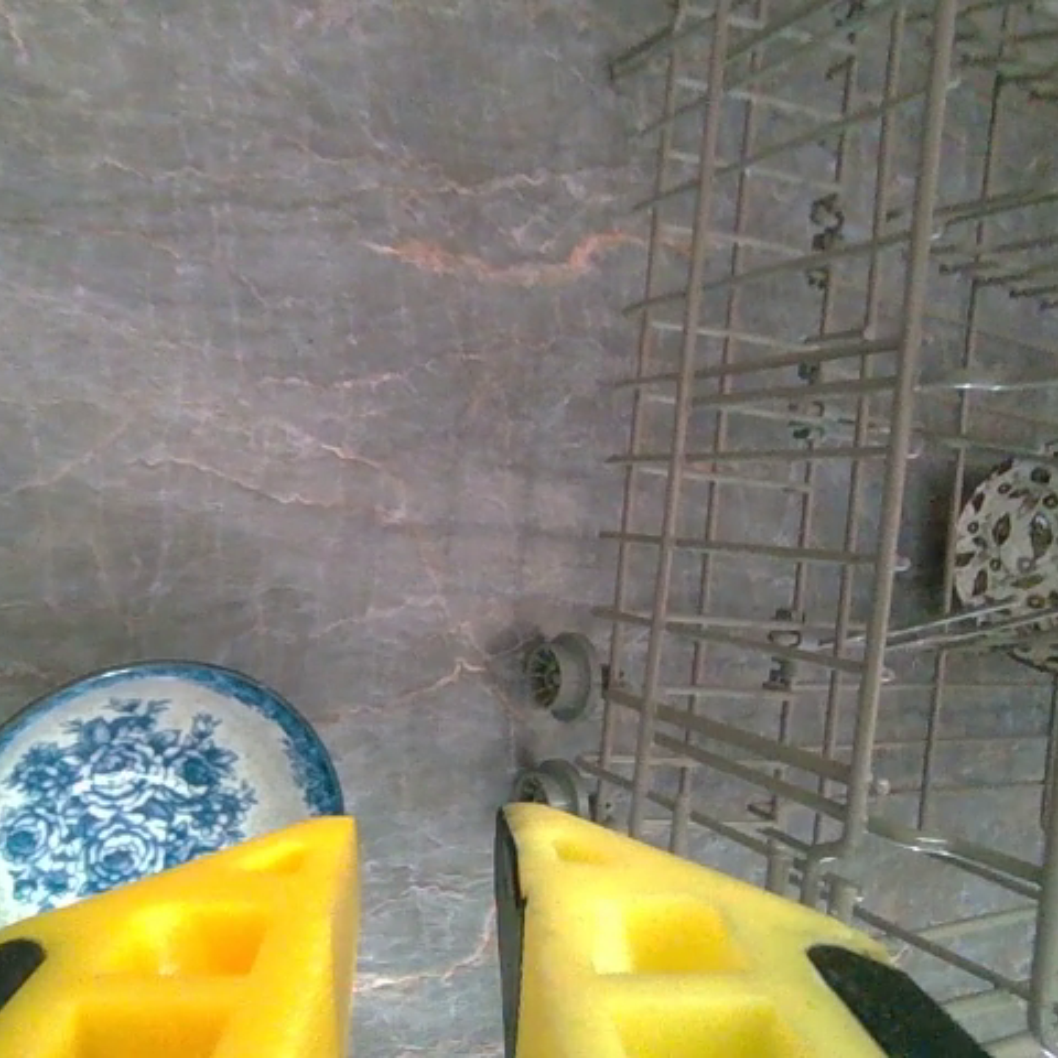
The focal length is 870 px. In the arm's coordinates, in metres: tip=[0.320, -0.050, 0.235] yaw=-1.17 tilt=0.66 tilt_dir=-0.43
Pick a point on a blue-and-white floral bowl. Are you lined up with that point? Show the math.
Blue-and-white floral bowl: pixel (150, 765)
Going straight down, the gripper lands at: (106, 624)
Error right in the picture ≈ 0.011 m
Error up in the picture ≈ -0.047 m
Picture right, in the arm's axes = (cos(yaw), sin(yaw)) = (cos(-1.17), sin(-1.17)) = (0.390, -0.921)
Picture up, in the arm's axes = (-sin(yaw), cos(yaw)) = (0.921, 0.390)
Move = error right * picture right + error up * picture up = 0.011 * (0.390, -0.921) + (-0.047) * (0.921, 0.390) = (-0.039, -0.028) m
New position = tip + move = (0.320, -0.050) + (-0.039, -0.028) = (0.281, -0.078) m
Length of the move = sqrt((-0.039)^2 + (-0.028)^2) = 0.048 m
Lined up (within 0.02 m)? 0.048 >= 0.02, so no
